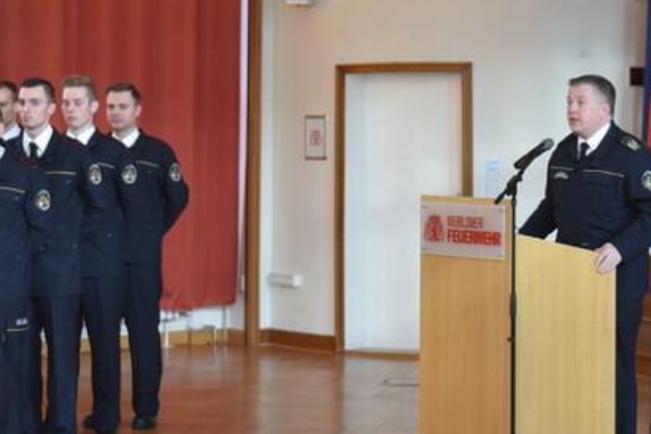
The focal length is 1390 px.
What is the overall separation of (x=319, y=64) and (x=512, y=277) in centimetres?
498

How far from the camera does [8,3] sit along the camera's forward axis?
30.2 ft

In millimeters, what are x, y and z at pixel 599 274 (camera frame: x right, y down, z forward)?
(989, 210, 4975)

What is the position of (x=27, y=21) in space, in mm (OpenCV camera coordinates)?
(-1951, -1293, 9317)

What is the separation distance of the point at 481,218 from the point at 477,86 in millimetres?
4192

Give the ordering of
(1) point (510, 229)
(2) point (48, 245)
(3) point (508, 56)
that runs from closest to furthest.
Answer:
1. (1) point (510, 229)
2. (2) point (48, 245)
3. (3) point (508, 56)

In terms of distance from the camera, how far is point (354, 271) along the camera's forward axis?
9.51m

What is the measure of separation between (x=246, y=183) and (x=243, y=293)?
784 mm

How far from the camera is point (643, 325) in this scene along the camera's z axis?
841cm

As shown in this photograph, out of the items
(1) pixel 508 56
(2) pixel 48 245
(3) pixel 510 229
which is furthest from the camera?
(1) pixel 508 56

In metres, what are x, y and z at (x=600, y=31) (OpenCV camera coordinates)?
(1.80, -1.21, 8.92)

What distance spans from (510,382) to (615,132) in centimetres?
111

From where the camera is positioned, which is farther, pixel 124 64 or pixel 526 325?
pixel 124 64

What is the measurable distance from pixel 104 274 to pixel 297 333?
10.3ft

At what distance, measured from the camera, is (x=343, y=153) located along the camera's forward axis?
9.45 m

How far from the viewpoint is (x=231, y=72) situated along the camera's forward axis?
9916mm

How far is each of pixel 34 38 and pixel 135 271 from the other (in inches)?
109

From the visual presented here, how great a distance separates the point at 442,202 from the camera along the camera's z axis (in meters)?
5.05

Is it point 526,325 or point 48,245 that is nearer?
point 526,325

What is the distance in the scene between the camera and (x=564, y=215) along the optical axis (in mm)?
5393

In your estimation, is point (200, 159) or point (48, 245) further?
point (200, 159)

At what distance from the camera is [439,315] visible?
202 inches

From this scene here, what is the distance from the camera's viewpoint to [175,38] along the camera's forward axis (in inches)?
383
